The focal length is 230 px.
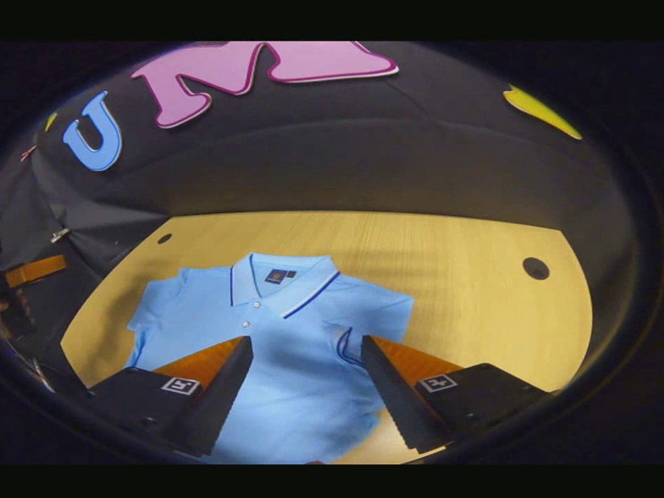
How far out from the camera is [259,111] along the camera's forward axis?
0.862 feet

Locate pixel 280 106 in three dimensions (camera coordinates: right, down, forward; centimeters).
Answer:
(-6.7, -23.9, 25.5)

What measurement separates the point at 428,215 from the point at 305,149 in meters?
0.28

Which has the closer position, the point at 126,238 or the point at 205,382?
the point at 205,382

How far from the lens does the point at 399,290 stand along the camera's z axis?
0.29 m

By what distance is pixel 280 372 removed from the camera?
0.21 metres

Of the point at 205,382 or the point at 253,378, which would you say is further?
the point at 253,378

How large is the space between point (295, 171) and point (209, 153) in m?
0.18

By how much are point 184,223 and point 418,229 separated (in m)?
0.66

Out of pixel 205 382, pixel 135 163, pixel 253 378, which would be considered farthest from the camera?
pixel 135 163

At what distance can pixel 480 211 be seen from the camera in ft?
1.23

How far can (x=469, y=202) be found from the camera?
1.194ft

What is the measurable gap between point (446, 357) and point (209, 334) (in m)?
0.32

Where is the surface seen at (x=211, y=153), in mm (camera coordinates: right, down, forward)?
(-229, -218, 347)

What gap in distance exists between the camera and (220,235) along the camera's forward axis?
0.48m

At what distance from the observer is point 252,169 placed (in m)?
0.39

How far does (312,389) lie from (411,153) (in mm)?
390

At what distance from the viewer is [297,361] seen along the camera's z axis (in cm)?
22.5

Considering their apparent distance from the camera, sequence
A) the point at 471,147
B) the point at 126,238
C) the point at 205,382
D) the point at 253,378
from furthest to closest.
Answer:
the point at 126,238, the point at 471,147, the point at 253,378, the point at 205,382

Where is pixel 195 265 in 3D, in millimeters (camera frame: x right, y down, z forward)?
(-291, 40, 405)

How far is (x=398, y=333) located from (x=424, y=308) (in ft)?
0.18

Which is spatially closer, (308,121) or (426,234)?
(308,121)

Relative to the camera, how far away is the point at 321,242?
1.321 ft
